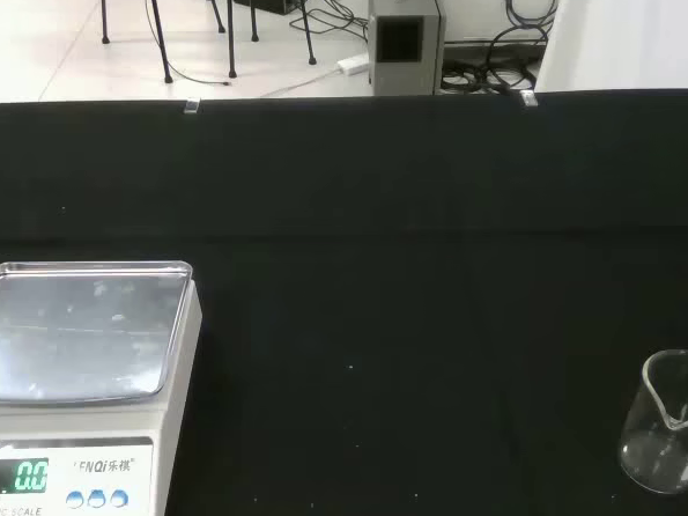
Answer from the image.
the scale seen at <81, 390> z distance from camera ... 0.54m
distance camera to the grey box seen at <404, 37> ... 2.16m
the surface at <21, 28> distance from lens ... 2.88m
